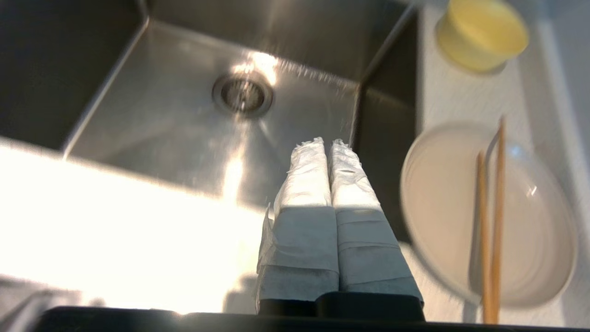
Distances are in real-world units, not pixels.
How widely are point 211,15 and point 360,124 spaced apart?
0.370 meters

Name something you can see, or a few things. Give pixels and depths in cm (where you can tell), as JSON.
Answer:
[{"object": "cream plate", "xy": [442, 203], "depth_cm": 31.0}, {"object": "pale-yellow bowl", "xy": [481, 34]}]

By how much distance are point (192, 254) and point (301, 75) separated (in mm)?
511

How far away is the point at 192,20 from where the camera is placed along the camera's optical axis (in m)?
0.607

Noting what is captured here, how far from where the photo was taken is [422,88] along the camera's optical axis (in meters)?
0.398

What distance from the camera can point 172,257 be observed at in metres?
0.234

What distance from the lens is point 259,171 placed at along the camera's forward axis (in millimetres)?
548

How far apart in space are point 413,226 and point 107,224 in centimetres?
25.9

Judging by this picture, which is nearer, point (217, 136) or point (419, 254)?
point (419, 254)

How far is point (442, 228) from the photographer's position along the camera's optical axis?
29.6 centimetres

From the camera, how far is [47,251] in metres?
0.216

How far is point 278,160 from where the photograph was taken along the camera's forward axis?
1.856 feet

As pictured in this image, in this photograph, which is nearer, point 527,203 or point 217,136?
point 527,203

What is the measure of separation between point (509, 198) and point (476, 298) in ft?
0.455

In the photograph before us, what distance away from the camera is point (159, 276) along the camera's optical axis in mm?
229

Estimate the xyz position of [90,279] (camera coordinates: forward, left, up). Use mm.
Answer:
(218, 153, -84)

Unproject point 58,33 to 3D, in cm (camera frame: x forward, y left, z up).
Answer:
(41.3, 33.5, 18.7)

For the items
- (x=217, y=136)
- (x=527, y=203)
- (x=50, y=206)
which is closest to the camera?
(x=50, y=206)
